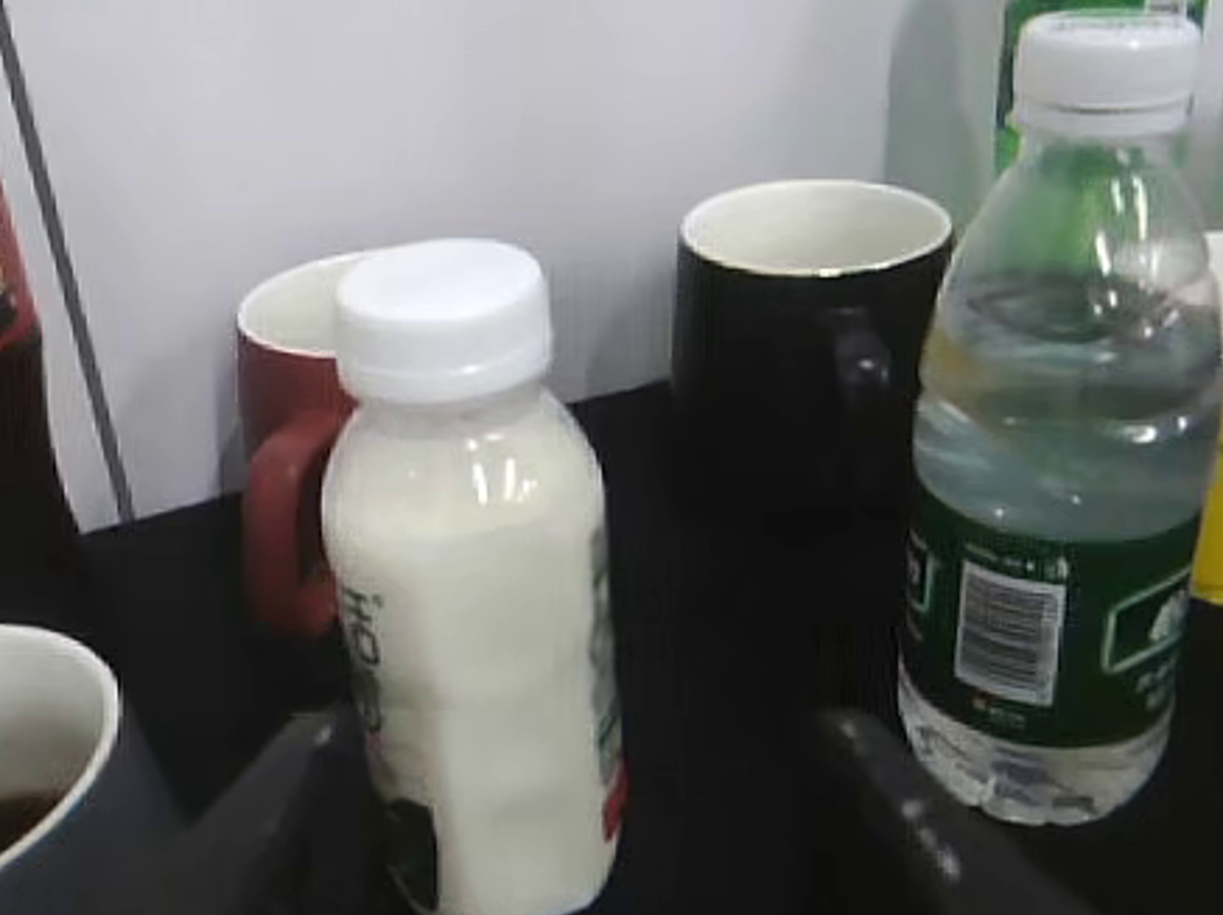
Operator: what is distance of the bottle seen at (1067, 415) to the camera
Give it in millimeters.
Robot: 267
